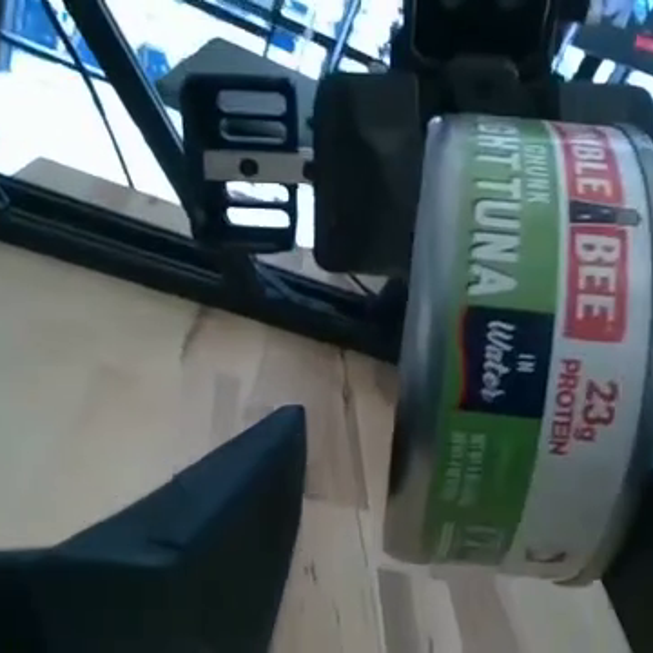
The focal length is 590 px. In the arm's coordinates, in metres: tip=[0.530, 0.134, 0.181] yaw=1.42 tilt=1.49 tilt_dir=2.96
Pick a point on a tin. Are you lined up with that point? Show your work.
Tin: at (532, 345)
Where the gripper would land if it went straight down: (445, 427)
Offset right in the picture ~ -0.005 m, ignoring height (the point only appears right of the landing spot because of the viewpoint)
Offset up in the picture ~ -0.025 m, ignoring height (the point only appears above the landing spot because of the viewpoint)
Picture right, in the arm's axes = (cos(yaw), sin(yaw)) = (cos(1.42), sin(1.42)) = (0.150, 0.989)
Picture up, in the arm's axes = (-sin(yaw), cos(yaw)) = (-0.989, 0.150)
Move = offset right * picture right + offset up * picture up = -0.005 * (0.150, 0.989) + (-0.025) * (-0.989, 0.150) = (0.024, -0.009) m
New position = tip + move = (0.530, 0.134) + (0.024, -0.009) = (0.554, 0.125) m
Distance to move = sqrt(0.024**2 + (-0.009)**2) = 0.026 m
Lined up (within 0.02 m)? 0.026 >= 0.02, so no
